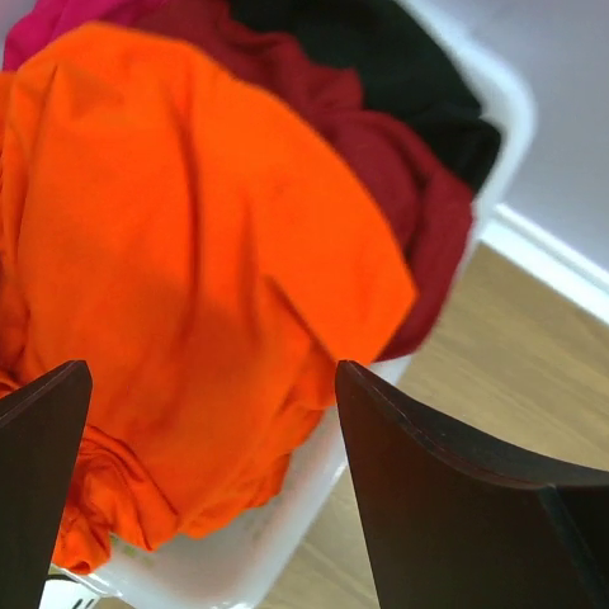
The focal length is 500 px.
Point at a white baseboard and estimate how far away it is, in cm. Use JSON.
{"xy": [517, 237], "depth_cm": 38.0}
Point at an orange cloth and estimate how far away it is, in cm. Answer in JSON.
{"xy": [114, 206], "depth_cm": 21.6}
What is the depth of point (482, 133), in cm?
27.3
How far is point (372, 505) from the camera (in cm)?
11.4
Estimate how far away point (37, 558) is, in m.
0.111
